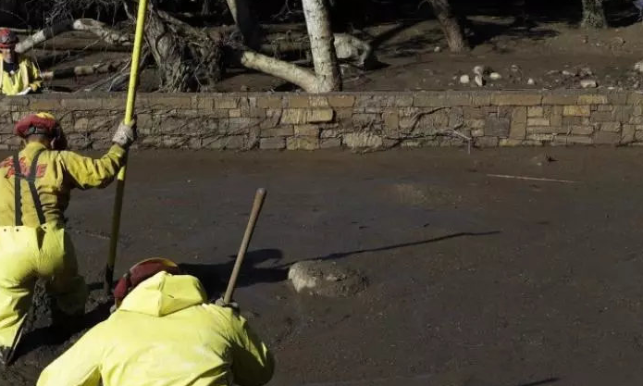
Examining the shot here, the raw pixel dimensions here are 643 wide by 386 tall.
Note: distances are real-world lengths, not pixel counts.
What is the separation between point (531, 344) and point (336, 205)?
12.0 ft

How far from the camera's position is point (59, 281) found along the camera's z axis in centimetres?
746

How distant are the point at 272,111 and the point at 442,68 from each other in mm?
7110

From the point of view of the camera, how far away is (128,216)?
415 inches

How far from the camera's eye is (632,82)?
1890 cm

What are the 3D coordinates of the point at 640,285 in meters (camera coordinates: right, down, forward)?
(2.17, 0.64, 8.76)

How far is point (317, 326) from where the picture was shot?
7.94 metres

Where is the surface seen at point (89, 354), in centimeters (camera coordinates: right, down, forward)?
(-88, 62, 468)

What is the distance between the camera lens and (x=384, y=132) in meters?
13.5

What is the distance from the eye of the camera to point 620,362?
7.35m

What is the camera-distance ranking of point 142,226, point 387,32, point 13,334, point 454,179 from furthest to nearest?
point 387,32 → point 454,179 → point 142,226 → point 13,334

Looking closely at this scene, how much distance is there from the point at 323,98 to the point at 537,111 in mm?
2286

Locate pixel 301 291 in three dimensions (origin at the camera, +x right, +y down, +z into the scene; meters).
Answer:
(-0.14, 0.67, 8.49)

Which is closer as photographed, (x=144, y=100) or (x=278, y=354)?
(x=278, y=354)

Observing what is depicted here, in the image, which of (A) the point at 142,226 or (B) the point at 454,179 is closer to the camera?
(A) the point at 142,226

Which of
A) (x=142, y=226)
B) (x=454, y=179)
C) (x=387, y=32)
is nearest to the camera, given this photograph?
(x=142, y=226)

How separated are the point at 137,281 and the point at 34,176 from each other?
7.93 feet

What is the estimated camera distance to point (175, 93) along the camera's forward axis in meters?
14.0

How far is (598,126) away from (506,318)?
19.6 feet

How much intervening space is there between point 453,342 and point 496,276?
1.36 metres

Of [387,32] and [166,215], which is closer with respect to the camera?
[166,215]

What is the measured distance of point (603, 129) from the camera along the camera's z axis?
13.6 metres

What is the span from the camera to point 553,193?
38.0ft
